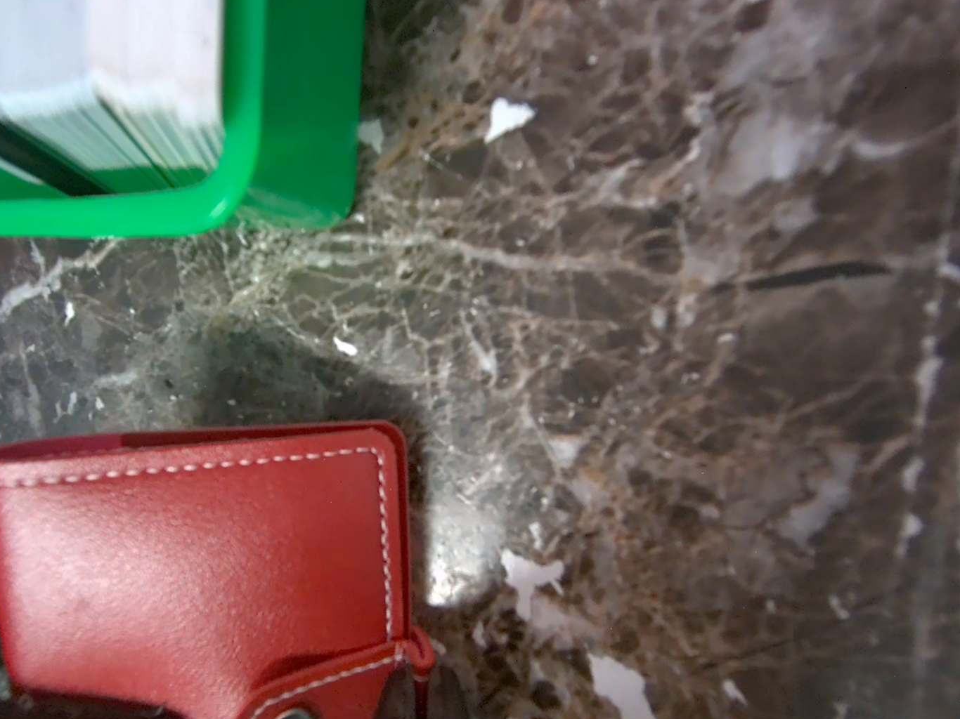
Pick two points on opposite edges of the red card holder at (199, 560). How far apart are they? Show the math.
Actual size ≈ 7.3 cm
Edge pixels: (3, 646), (410, 618)
Apparent size = √((410 - 3)² + (646 - 618)²) = 408 px
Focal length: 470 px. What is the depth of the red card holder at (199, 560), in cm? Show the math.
Depth = focal length × actual size / apparent size = 470 × 7.3 / 408 = 8.4 cm
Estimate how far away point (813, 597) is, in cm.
7.4
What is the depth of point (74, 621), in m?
0.084
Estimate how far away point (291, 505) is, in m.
0.087
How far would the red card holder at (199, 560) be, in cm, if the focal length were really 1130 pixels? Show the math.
Depth = focal length × actual size / apparent size = 1130 × 7.3 / 408 = 20.2 cm
